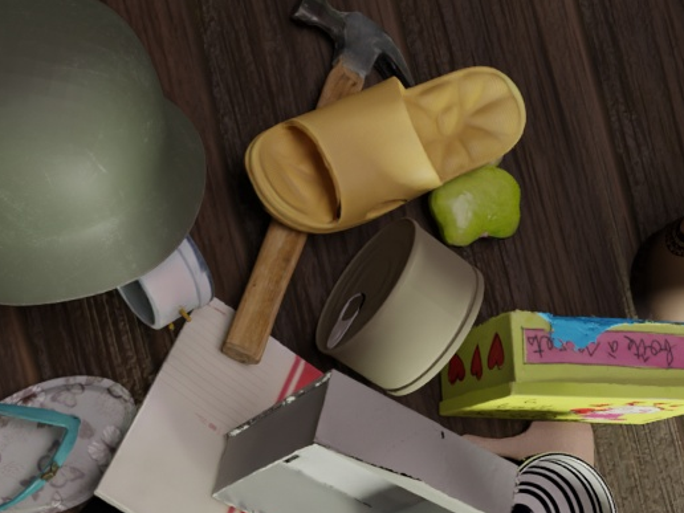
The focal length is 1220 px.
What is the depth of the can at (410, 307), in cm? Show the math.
Opposite edges: (450, 248), (355, 373)
Real size across the line of sight ≈ 12.8 cm
Size in the image = √((450 − 355)² + (373 − 248)²) = 157 px
Depth = focal length × real size ÷ size in the image = 1220 × 12.8 ÷ 157 = 99.5 cm
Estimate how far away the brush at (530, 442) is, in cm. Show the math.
Opposite edges: (464, 436), (595, 442)
Real size across the line of sight ≈ 11.8 cm
Size in the image = √((595 − 464)² + (442 − 436)²) = 131 px
Depth = focal length × real size ÷ size in the image = 1220 × 11.8 ÷ 131 = 109.9 cm
